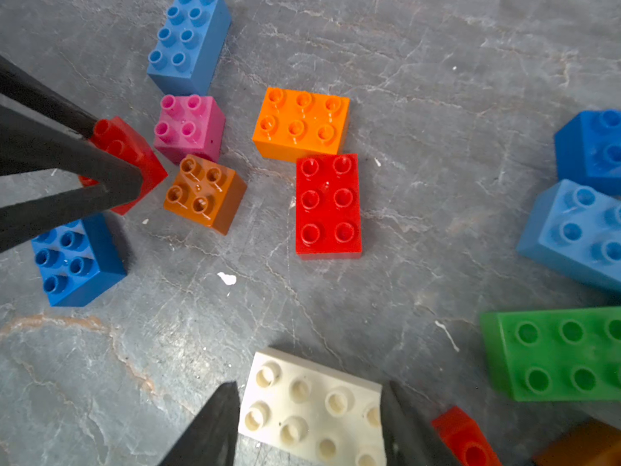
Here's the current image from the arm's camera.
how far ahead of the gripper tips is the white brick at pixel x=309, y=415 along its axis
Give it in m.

about 0.014 metres

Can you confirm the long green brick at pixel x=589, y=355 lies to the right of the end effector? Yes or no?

yes

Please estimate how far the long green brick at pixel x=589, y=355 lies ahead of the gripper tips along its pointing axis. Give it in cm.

about 1.8 centimetres

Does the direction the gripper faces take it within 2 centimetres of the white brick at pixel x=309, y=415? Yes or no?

no

